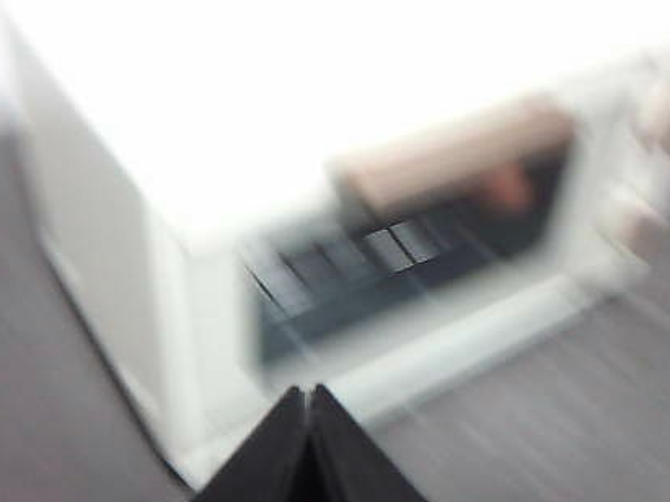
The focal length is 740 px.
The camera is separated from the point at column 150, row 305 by 31.7 centimetres.
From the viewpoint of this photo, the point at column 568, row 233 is 47.2 centimetres away.
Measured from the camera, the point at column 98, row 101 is 32.5 centimetres away.
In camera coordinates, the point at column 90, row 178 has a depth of 34.0 centimetres.
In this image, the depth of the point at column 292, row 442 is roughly 10.1 centimetres.
